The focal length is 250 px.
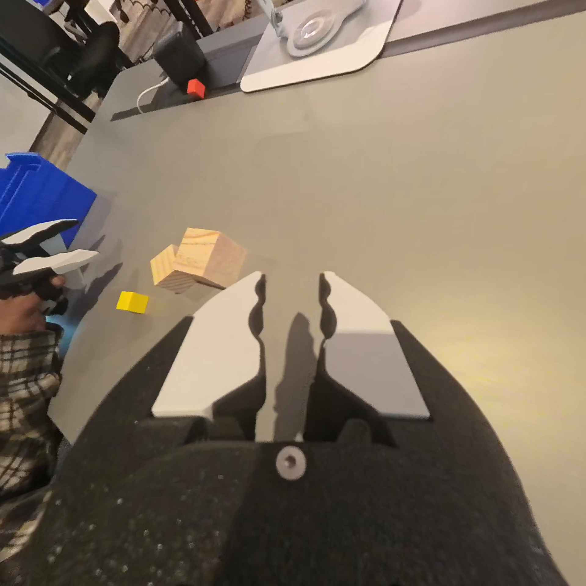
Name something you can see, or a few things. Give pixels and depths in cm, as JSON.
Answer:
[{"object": "plaid sleeve", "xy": [22, 380], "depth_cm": 34.8}, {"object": "big bare-wood cube", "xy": [211, 255], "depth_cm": 24.9}, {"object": "small yellow cube", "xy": [132, 302], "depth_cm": 32.8}, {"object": "blue bin", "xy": [41, 193], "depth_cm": 44.3}, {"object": "smaller bare-wood cube", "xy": [168, 269], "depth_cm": 28.9}, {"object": "small red cube", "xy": [195, 88], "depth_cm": 43.4}]

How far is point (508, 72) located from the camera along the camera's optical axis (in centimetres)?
22.3

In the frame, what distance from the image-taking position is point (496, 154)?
20.7cm

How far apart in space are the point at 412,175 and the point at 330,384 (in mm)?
239

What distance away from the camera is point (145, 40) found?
292.8 cm

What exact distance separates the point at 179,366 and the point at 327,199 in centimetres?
24.2

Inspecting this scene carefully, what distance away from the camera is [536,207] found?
185 mm

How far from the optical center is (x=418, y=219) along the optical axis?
0.22 meters

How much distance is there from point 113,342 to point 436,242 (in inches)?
16.66

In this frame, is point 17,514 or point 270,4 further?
point 270,4

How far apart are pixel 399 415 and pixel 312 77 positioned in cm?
41.8

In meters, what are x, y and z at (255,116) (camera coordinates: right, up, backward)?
(-0.057, 0.264, -0.367)

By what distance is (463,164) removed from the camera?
0.712 feet

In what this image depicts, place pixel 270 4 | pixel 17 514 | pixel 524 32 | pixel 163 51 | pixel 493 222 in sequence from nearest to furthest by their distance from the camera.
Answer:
pixel 493 222 → pixel 524 32 → pixel 17 514 → pixel 270 4 → pixel 163 51

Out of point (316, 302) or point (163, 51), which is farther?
point (163, 51)

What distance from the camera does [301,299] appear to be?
0.810ft

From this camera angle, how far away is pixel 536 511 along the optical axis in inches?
5.61

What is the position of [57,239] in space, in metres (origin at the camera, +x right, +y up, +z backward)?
(-0.379, 0.086, -0.395)
